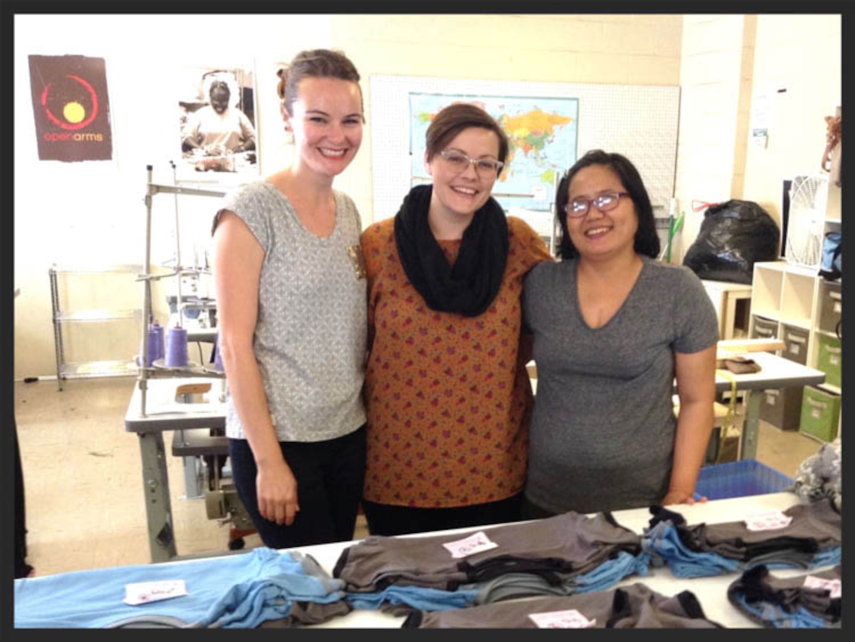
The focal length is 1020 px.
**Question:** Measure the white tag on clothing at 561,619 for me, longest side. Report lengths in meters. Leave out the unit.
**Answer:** 0.10

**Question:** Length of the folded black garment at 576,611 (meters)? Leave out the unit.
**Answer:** 0.44

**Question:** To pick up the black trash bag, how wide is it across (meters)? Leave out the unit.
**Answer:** 0.45

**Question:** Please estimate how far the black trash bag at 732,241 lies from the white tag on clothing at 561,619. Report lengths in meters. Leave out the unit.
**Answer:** 3.61

